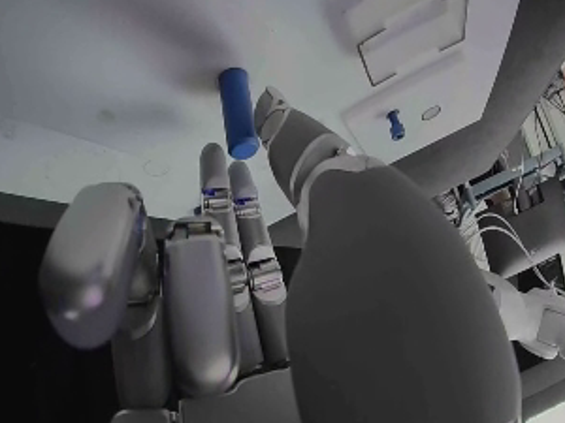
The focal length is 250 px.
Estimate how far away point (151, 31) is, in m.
0.093
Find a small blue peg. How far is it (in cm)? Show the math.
Pixel: (240, 111)
Edge pixels: (230, 68), (245, 159)
Apparent span = √((245 - 230)² + (159 - 68)²) = 92 px
True span ≈ 4.3 cm
Distance from the camera = focal length · true span / apparent span = 250 · 4.3 / 92 = 11.7 cm
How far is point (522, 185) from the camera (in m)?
1.192
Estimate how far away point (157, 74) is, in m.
0.114
